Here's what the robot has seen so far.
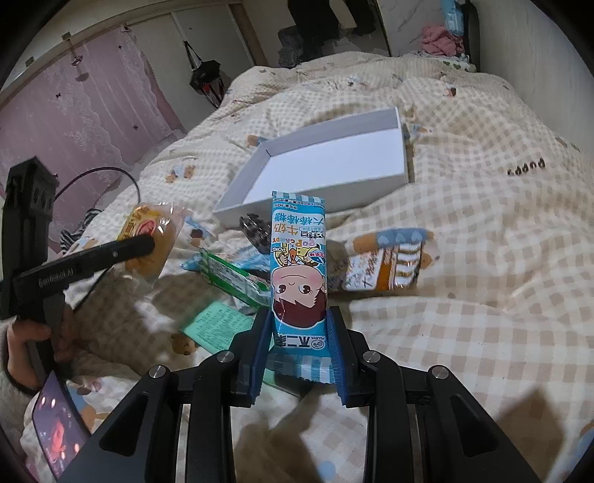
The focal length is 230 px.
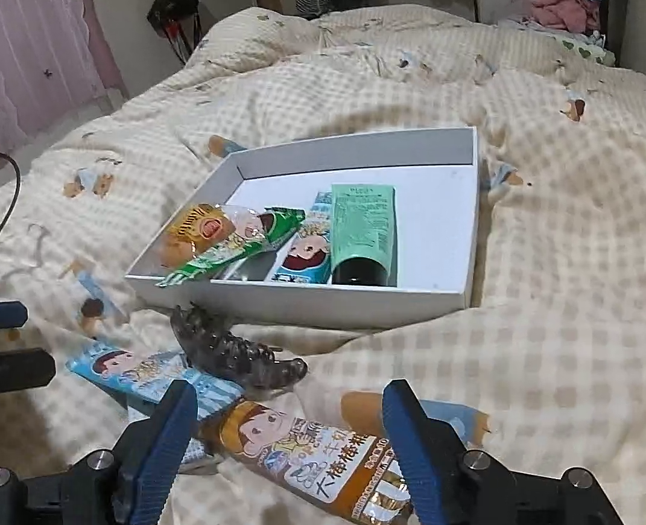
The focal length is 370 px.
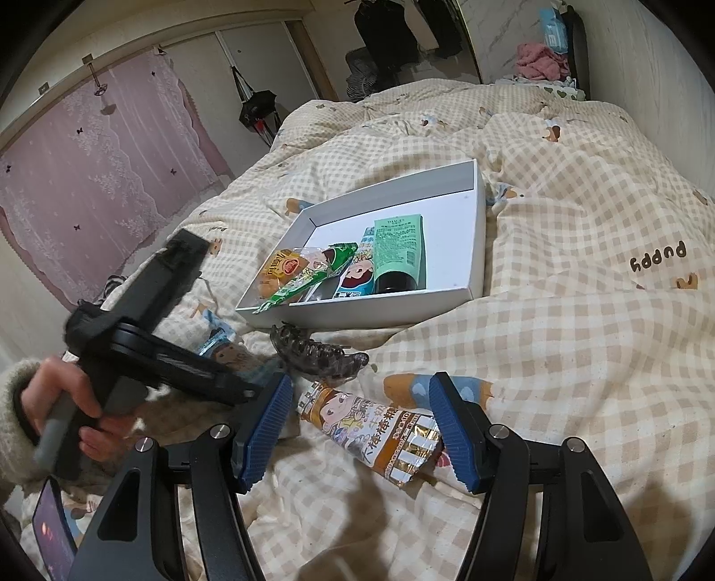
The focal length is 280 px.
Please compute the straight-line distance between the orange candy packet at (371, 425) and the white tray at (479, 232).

approx. 15.9 cm

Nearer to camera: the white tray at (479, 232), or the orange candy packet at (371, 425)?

the orange candy packet

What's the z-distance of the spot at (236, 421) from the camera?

approx. 7.9 cm

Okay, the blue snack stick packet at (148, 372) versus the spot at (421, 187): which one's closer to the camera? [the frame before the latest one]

the blue snack stick packet at (148, 372)

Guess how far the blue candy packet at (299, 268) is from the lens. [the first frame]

approx. 12.7 cm

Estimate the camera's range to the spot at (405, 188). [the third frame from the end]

approx. 18.4 cm

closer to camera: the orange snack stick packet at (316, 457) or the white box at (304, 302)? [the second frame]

the orange snack stick packet

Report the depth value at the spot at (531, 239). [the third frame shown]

approx. 19.1 cm

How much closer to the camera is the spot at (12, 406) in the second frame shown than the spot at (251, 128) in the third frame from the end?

25.8 cm

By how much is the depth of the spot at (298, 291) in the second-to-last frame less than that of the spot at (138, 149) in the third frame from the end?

101.6 cm

